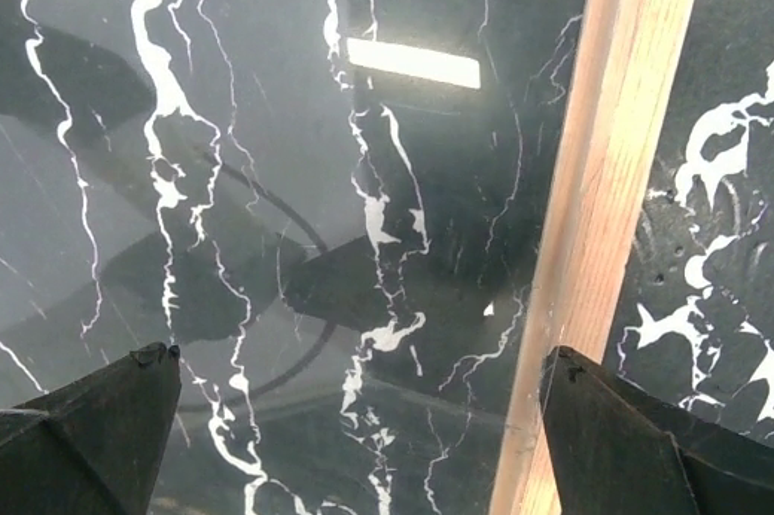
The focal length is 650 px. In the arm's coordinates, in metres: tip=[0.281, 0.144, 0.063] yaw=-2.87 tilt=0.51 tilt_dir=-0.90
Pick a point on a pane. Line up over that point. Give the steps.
Pane: pixel (179, 131)
Where the gripper would land: (395, 275)
Offset right in the picture ≈ -0.064 m
Offset up in the picture ≈ 0.041 m
Picture right, in the arm's axes = (cos(yaw), sin(yaw)) = (cos(-2.87), sin(-2.87)) = (-0.963, -0.268)
Picture up, in the arm's axes = (-sin(yaw), cos(yaw)) = (0.268, -0.963)
Move = offset right * picture right + offset up * picture up = -0.064 * (-0.963, -0.268) + 0.041 * (0.268, -0.963) = (0.073, -0.022) m
Target = tip + move = (0.281, 0.144) + (0.073, -0.022) = (0.354, 0.122) m
Length of the move = sqrt(0.073^2 + (-0.022)^2) = 0.076 m
Lined up to begin with (within 0.02 m)? 0.076 >= 0.02, so no
